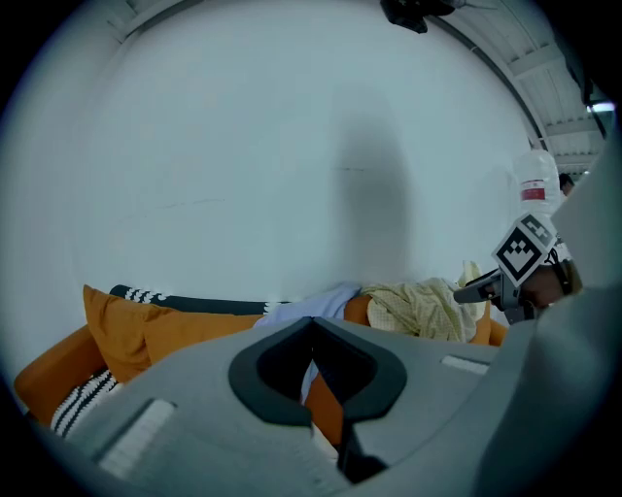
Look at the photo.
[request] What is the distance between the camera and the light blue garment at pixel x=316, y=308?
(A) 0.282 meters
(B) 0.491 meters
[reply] (A)
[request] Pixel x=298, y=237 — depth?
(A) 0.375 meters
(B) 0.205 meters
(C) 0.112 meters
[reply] (A)
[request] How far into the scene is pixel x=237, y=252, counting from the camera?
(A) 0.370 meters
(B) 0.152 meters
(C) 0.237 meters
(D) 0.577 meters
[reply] (A)
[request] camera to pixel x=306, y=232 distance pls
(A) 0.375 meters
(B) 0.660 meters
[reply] (A)
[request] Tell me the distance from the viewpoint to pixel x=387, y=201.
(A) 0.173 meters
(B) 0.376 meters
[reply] (B)
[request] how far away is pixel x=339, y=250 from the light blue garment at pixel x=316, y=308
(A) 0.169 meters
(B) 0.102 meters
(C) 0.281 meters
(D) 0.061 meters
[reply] (A)
